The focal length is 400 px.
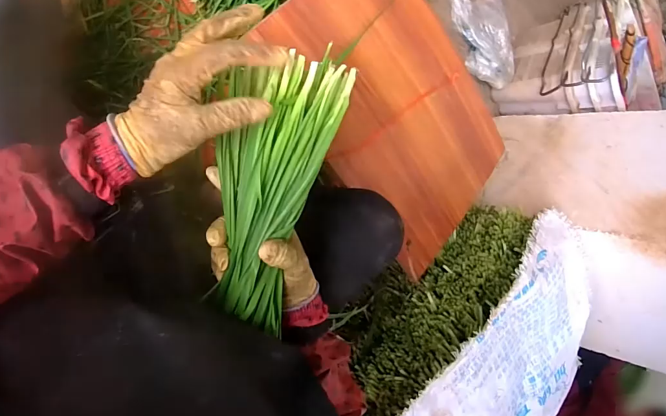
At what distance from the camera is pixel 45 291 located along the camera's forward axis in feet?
0.750

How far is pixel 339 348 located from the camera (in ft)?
1.423

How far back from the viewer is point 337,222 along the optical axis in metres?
0.476

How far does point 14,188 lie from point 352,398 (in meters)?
0.409

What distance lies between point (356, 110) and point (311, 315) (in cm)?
34.5

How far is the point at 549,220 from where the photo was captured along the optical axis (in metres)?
0.762

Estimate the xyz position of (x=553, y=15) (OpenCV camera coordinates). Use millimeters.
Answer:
(1139, -859, 1564)

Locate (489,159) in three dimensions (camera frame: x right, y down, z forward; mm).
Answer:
(355, -97, 840)

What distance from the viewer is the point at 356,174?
646 millimetres

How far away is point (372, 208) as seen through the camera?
0.491 metres

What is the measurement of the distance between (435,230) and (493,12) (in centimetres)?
76.4

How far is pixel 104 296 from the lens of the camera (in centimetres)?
25.3

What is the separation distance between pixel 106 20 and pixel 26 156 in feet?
1.778

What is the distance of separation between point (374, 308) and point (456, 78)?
52.9 cm

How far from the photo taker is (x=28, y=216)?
0.722 feet

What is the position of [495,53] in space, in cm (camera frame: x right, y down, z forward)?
(53.5, -45.3, 110.8)

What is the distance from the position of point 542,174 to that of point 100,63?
3.500 feet

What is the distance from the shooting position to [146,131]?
0.860ft
